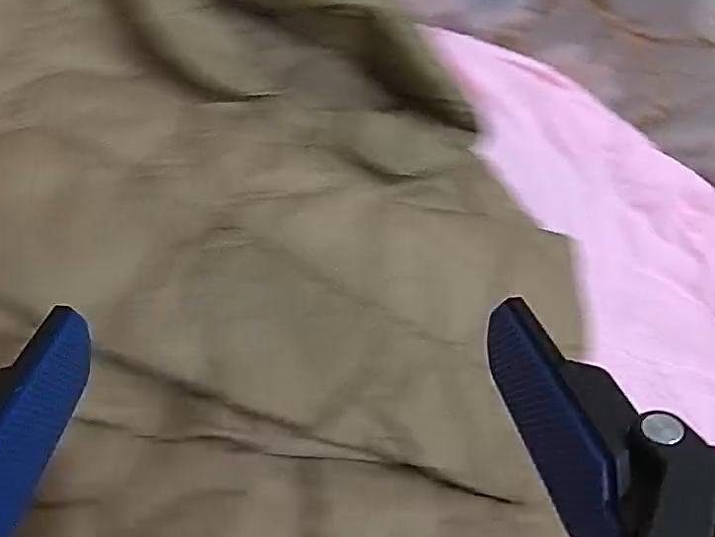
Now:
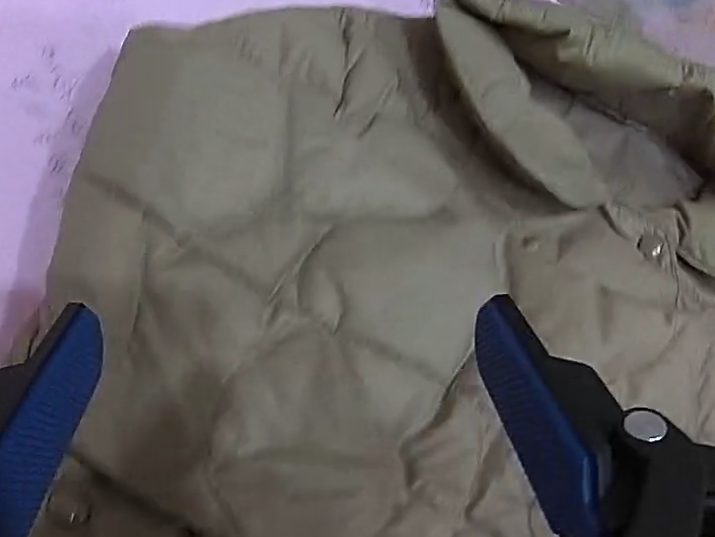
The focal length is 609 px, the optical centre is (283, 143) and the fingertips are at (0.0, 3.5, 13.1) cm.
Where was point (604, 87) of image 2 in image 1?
[279, 6]
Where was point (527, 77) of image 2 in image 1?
out of view
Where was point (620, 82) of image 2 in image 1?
out of view
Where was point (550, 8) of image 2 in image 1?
out of view
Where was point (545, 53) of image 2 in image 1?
out of view
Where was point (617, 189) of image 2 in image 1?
[286, 92]
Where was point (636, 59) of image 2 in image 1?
out of view
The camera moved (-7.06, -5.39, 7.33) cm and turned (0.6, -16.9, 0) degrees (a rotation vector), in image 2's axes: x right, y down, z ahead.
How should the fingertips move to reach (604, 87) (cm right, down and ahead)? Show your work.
Same point in image 1: (279, 6)
Lens distortion: too large to triangulate
Depth: about 31.0 cm
Right of the camera: about 18.1 cm
Down from the camera: about -3.2 cm
Offset = (right, down, depth) - fingertips = (18.1, -3.2, 31.0) - (0.0, 3.5, 13.1) = (18.1, -6.7, 17.9) cm
If I closed now, would that point be between the fingertips? no
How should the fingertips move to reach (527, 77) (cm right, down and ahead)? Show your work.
Same point in image 1: out of view, so can't triangulate
Depth: about 30.6 cm
Right of the camera: about 13.0 cm
Down from the camera: about -3.5 cm
Offset = (right, down, depth) - fingertips = (13.0, -3.5, 30.6) - (0.0, 3.5, 13.1) = (13.0, -7.0, 17.5) cm
If I closed now, would that point be between the fingertips? no
